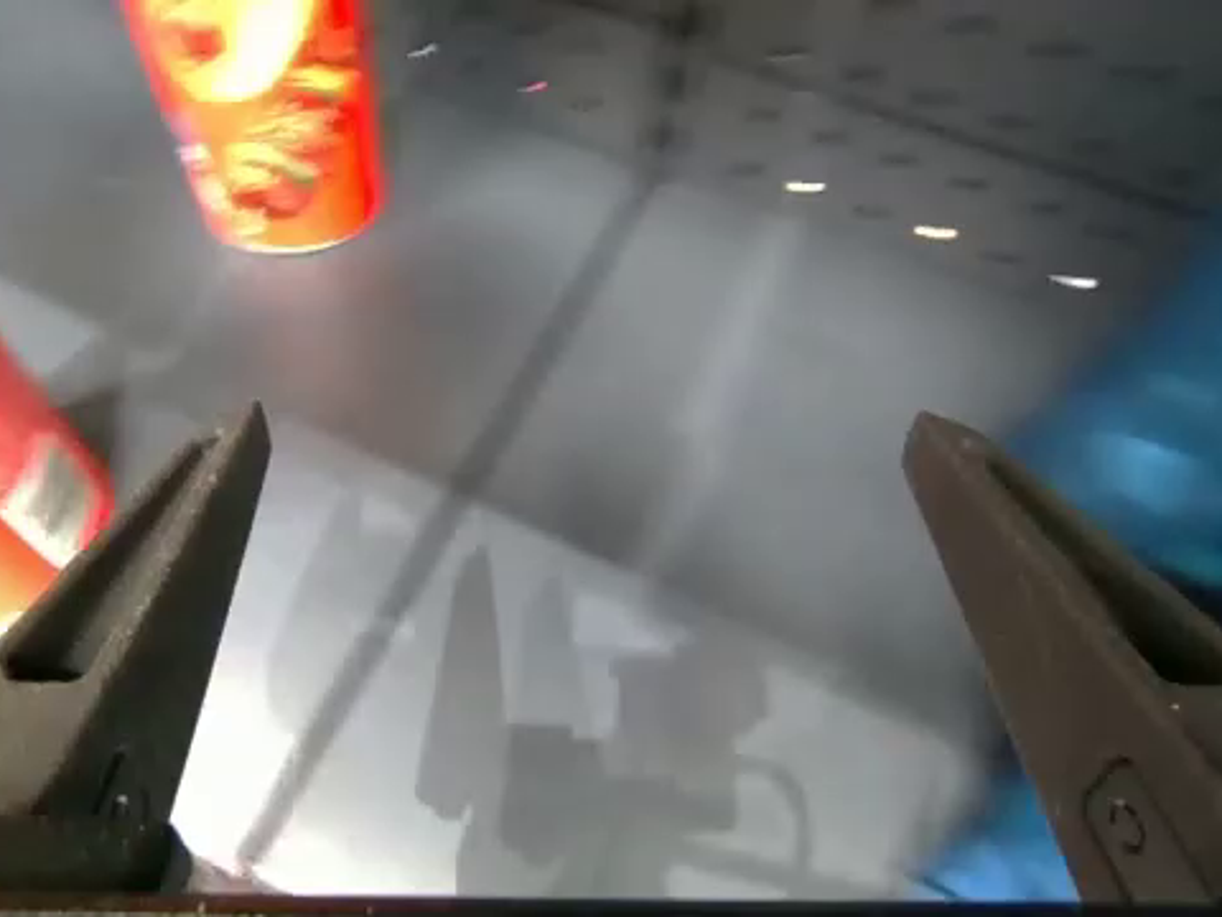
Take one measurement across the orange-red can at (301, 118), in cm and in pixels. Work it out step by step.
Actual size ≈ 6.7 cm
Edges: (174, 129), (375, 112)
Apparent size = √((375 - 174)² + (129 - 112)²) = 202 px
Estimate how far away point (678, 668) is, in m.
0.241
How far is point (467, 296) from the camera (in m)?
0.312
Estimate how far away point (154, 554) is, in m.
0.093
